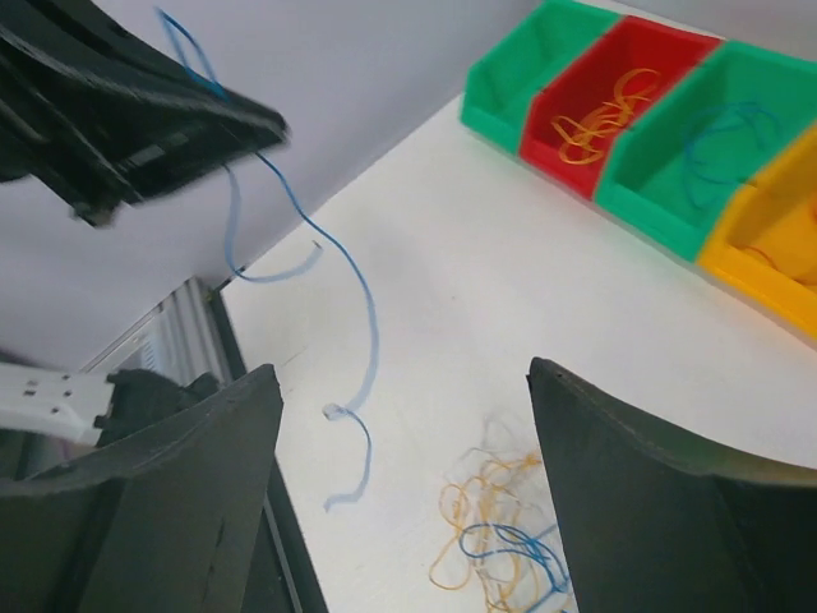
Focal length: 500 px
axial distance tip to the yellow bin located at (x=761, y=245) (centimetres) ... 24
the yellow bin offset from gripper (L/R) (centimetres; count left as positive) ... -31
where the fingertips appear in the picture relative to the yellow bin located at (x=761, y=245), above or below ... below
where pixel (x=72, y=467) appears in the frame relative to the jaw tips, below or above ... below
